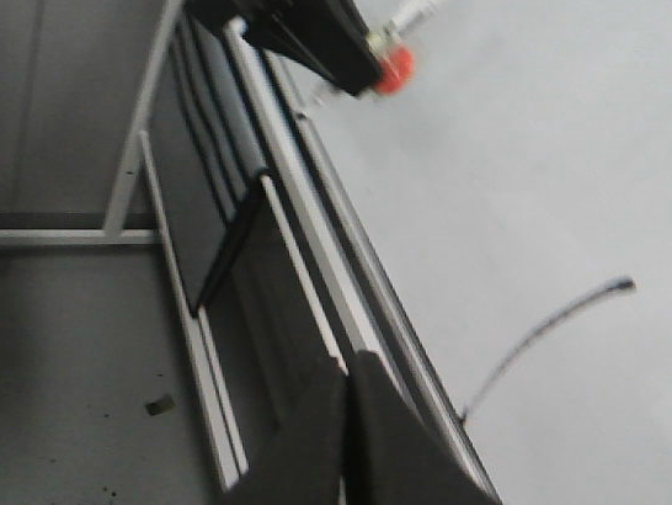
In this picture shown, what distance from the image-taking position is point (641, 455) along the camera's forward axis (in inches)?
11.63

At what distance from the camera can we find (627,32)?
0.29m

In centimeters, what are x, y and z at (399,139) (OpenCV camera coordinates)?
(4.8, -8.5, 45.1)

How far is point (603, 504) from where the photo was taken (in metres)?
0.32

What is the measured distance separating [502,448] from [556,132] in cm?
19.3

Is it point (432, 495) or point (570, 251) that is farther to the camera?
point (570, 251)

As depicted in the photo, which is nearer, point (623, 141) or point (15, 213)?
point (623, 141)

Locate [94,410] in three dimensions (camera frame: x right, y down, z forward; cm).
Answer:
(-45.8, 29.9, 117.6)

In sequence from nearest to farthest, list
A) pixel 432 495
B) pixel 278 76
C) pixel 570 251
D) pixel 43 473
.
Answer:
1. pixel 432 495
2. pixel 570 251
3. pixel 278 76
4. pixel 43 473

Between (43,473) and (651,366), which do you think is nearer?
(651,366)

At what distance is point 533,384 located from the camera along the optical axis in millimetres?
351

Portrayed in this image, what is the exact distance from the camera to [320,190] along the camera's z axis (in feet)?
1.85

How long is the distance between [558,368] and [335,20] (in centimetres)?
22.3

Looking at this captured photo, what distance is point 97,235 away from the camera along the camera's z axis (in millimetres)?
1344

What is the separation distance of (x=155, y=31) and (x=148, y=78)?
79mm

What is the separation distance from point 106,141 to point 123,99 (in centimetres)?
11.1

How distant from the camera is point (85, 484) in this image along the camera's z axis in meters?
1.08

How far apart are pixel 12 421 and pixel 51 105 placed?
56.1cm

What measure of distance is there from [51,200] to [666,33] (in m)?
1.21

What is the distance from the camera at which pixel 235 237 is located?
734mm

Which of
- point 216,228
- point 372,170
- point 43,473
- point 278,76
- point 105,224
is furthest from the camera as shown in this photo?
point 105,224

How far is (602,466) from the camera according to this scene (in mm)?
315

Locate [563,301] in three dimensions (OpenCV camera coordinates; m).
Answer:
(0.125, 0.027, 0.331)
